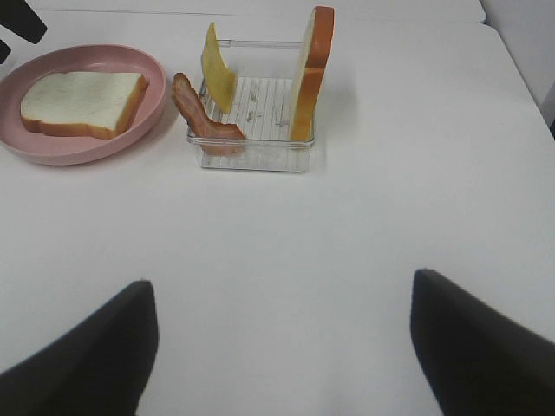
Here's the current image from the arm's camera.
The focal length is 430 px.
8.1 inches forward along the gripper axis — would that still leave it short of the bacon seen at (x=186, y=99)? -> Yep
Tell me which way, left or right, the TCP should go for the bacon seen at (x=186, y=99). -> Left
